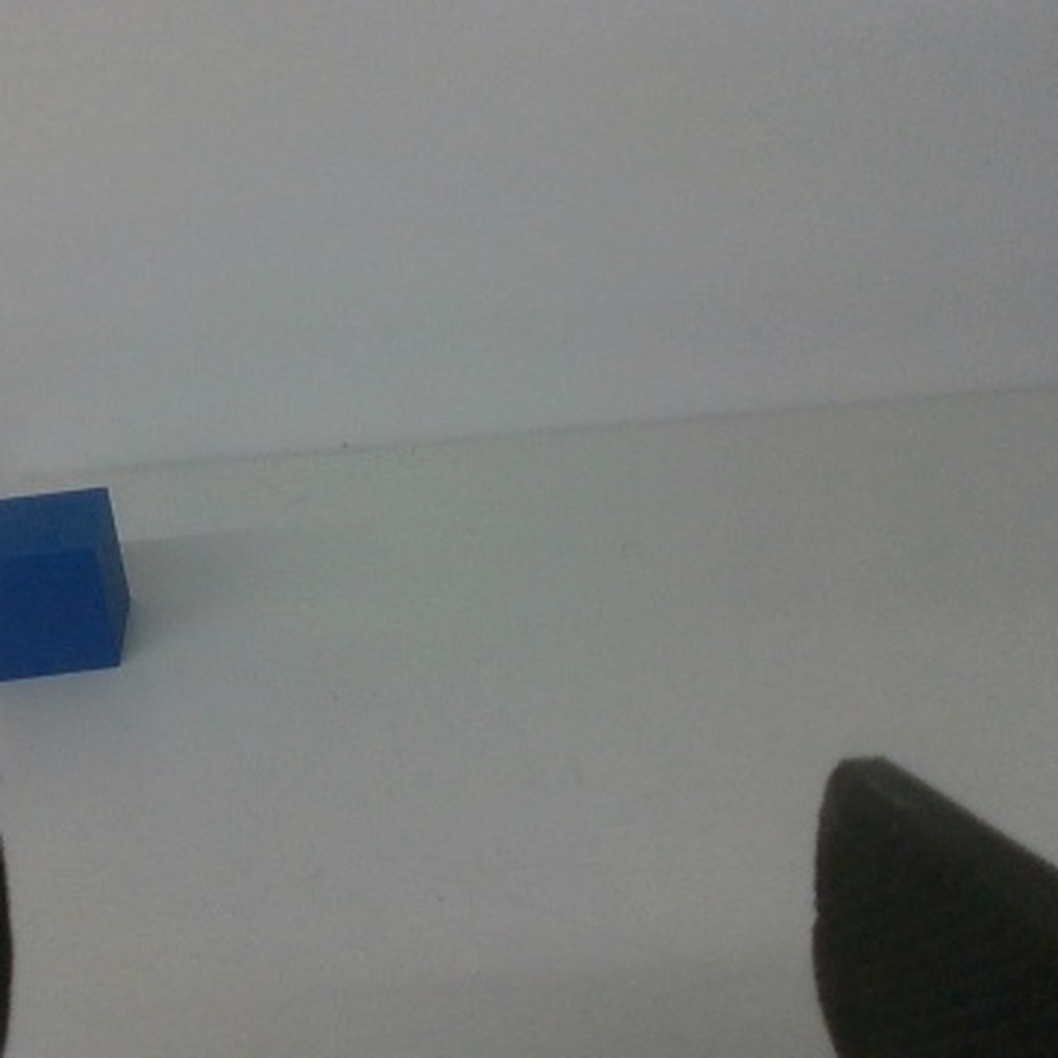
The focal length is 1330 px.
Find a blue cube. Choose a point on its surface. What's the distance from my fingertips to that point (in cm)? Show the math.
Where the fingertips would meet: pixel (410, 876), depth: about 11.9 cm
Blue cube: pixel (36, 568), depth: about 46.3 cm
Forward = object depth - fingertip depth = 46.3 - 11.9 = 34.4 cm
Right of the fingertips: about -11.8 cm
Down from the fingertips: about -1.8 cm
Straight-line distance = sqrt(forward^2 + right^2 + down^2) = sqrt(34.4^2 + (-11.8)^2 + (-1.8)^2) = 36.4 cm
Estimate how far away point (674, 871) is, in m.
0.369
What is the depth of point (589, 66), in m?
0.561
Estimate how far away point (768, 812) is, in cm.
38.5
